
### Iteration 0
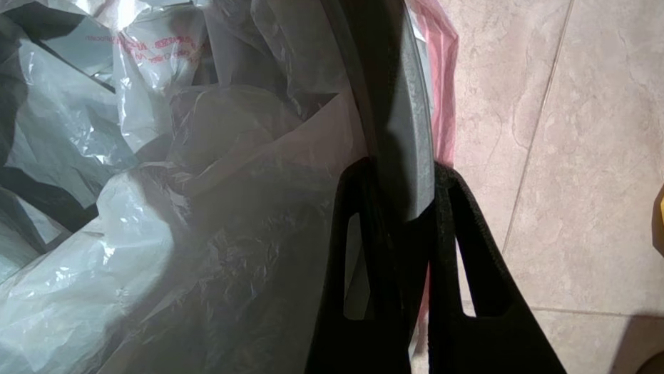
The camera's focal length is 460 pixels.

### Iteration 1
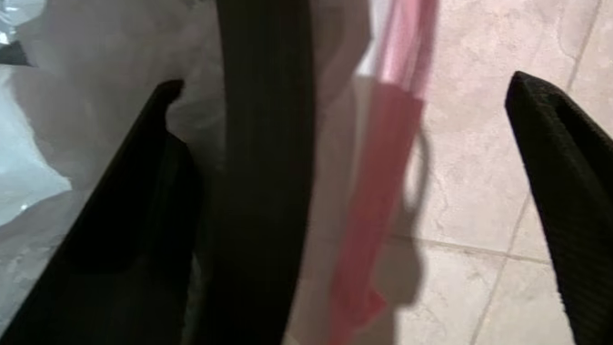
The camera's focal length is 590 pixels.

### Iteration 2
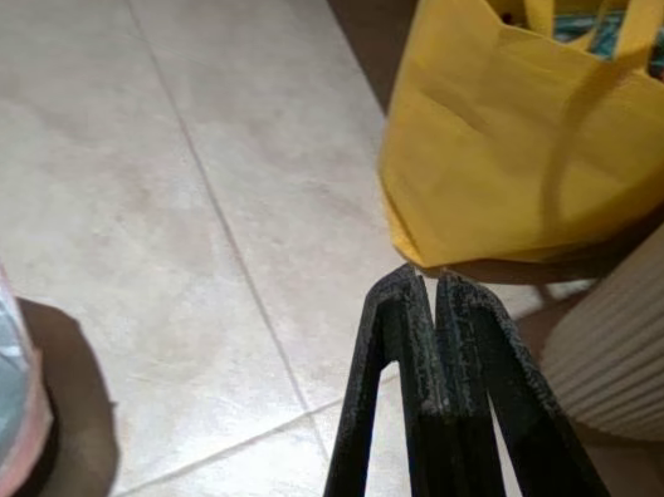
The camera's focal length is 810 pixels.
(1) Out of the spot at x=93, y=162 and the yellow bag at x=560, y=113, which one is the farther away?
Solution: the spot at x=93, y=162
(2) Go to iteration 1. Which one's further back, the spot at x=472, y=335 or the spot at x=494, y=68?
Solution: the spot at x=472, y=335
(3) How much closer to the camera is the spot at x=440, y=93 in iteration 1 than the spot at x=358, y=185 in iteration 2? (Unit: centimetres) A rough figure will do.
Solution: 50 cm
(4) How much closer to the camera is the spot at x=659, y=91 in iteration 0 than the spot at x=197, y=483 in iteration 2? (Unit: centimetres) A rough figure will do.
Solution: 38 cm
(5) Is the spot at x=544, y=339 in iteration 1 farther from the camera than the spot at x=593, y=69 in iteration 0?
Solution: yes
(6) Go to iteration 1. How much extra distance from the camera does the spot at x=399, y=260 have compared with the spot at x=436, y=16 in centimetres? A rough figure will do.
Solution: 7 cm
